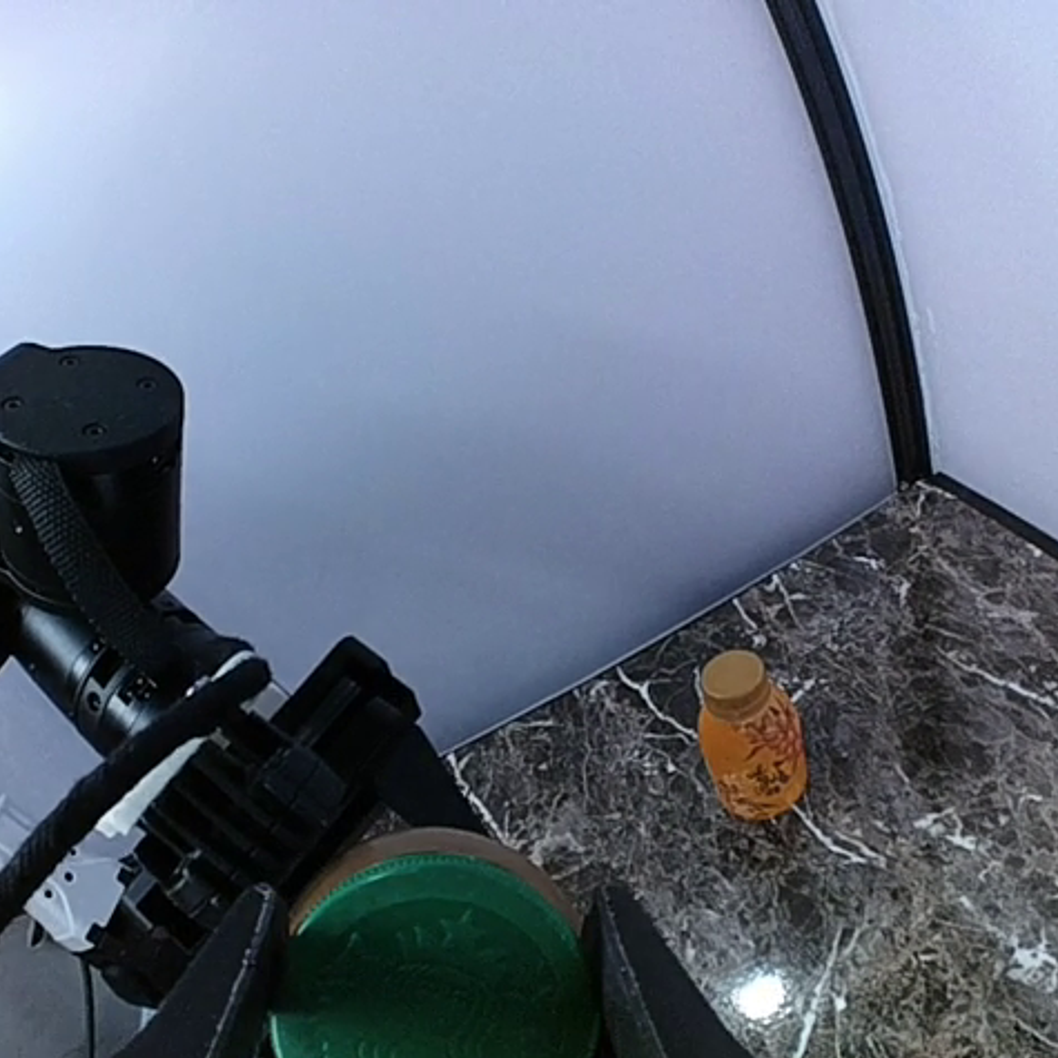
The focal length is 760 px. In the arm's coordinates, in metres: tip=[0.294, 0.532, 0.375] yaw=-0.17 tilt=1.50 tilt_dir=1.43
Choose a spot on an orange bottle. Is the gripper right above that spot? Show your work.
Orange bottle: at (749, 738)
Where the gripper would land: (436, 923)
Error right in the image ≈ 0.073 m
Error up in the image ≈ 0.242 m
Image right, in the arm's axes = (cos(yaw), sin(yaw)) = (cos(-0.17), sin(-0.17)) = (0.986, -0.169)
Image up, in the arm's axes = (-sin(yaw), cos(yaw)) = (0.169, 0.986)
Move = error right · image right + error up · image up = 0.073 · (0.986, -0.169) + 0.242 · (0.169, 0.986) = (0.113, 0.226) m
New position = tip + move = (0.294, 0.532) + (0.113, 0.226) = (0.407, 0.758) m
Length of the move = √(0.113² + 0.226²) = 0.253 m
Lined up (within 0.02 m)? 0.253 ≥ 0.02, so no
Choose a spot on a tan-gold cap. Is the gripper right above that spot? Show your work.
Tan-gold cap: at (733, 676)
Where the gripper would land: (436, 923)
Error right in the image ≈ 0.077 m
Error up in the image ≈ 0.263 m
Image right, in the arm's axes = (cos(yaw), sin(yaw)) = (cos(-0.17), sin(-0.17)) = (0.986, -0.169)
Image up, in the arm's axes = (-sin(yaw), cos(yaw)) = (0.169, 0.986)
Move = error right · image right + error up · image up = 0.077 · (0.986, -0.169) + 0.263 · (0.169, 0.986) = (0.120, 0.246) m
New position = tip + move = (0.294, 0.532) + (0.120, 0.246) = (0.414, 0.778) m
Length of the move = √(0.120² + 0.246²) = 0.274 m
Lined up (within 0.02 m)? 0.274 ≥ 0.02, so no
